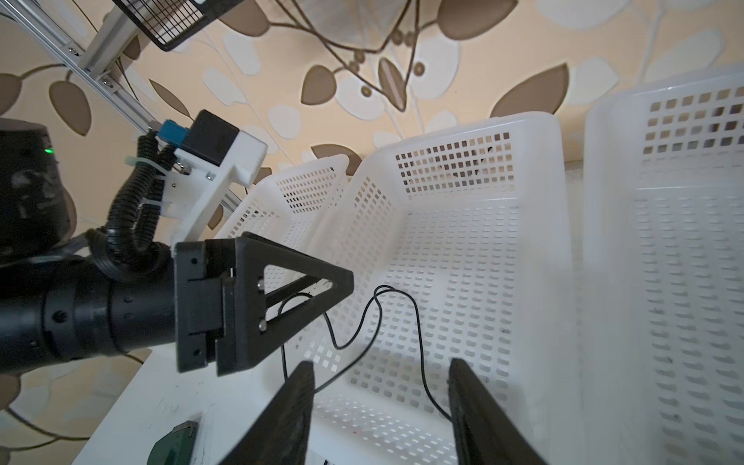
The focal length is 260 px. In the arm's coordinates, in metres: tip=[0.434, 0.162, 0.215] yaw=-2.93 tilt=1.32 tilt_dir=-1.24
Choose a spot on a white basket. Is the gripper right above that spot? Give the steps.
White basket: pixel (662, 330)
Going straight down, the gripper lands at: (480, 459)
Gap right in the picture ≈ 0.170 m
Gap up in the picture ≈ 0.066 m
Picture right, in the arm's axes = (cos(yaw), sin(yaw)) = (cos(-2.93), sin(-2.93)) = (-0.978, -0.210)
Picture up, in the arm's axes = (-sin(yaw), cos(yaw)) = (0.210, -0.978)
Move = gap right · picture right + gap up · picture up = 0.170 · (-0.978, -0.210) + 0.066 · (0.210, -0.978) = (-0.152, -0.100) m
New position = tip + move = (0.434, 0.162) + (-0.152, -0.100) = (0.282, 0.062) m
Distance to move = √((-0.152)² + (-0.100)²) = 0.182 m
Lined up (within 0.02 m)? 0.182 ≥ 0.02, so no
